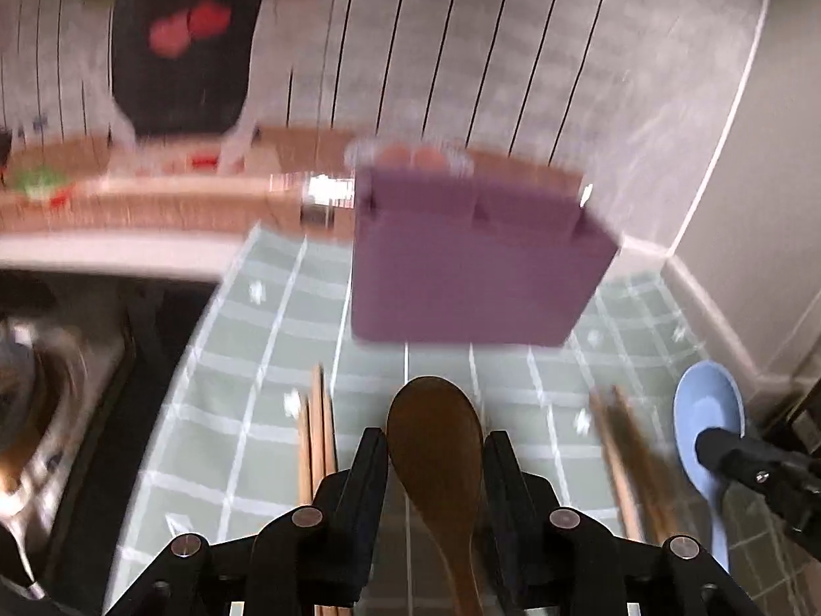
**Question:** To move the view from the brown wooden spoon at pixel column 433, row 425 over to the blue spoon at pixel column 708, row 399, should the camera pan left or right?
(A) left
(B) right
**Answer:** B

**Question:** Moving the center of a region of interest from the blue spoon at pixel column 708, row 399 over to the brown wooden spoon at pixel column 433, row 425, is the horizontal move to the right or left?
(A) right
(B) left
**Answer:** B

